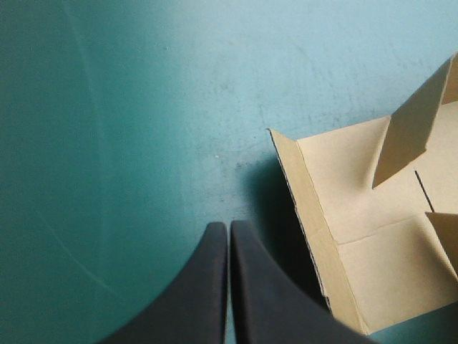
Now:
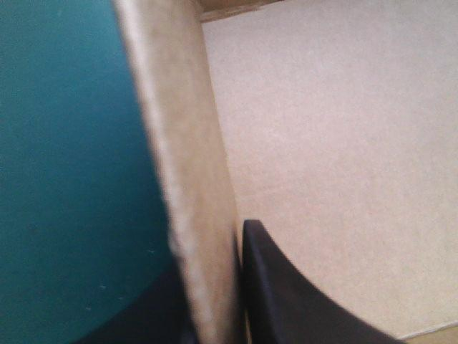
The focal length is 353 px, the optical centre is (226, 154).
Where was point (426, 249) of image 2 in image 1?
out of view
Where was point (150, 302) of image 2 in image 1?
on the gripper
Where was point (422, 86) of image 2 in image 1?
out of view
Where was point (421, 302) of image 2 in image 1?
out of view
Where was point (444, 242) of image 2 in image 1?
out of view
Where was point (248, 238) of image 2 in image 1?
on the gripper
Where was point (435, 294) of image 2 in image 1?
out of view
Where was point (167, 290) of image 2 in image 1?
on the gripper
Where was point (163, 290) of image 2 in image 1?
on the gripper
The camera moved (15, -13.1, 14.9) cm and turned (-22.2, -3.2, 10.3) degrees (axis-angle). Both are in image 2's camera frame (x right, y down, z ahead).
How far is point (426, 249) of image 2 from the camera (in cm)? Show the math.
In image 1: out of view, so can't triangulate
Depth by eye ~ 16.8 cm
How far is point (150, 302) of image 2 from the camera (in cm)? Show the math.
In image 1: it moves with the camera, so can't triangulate
Depth by eye ~ 7.2 cm
